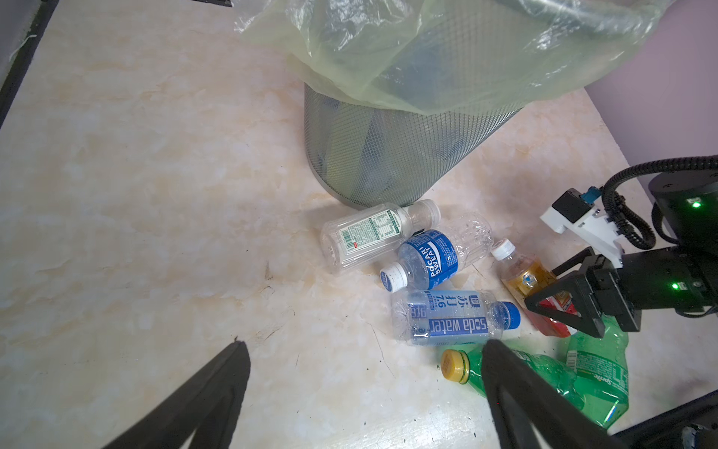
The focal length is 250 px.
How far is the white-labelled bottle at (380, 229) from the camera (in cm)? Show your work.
Physical size ≈ 5.4 cm
Edges: (372, 207), (388, 251)
Apparent size = √((388 − 372)² + (251 − 207)²) = 47 px
Distance from the camera = focal length × physical size / apparent size = 250 × 5.4 / 47 = 28.7 cm
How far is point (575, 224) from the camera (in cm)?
29.7
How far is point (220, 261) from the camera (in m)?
0.29
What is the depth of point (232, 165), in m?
0.34
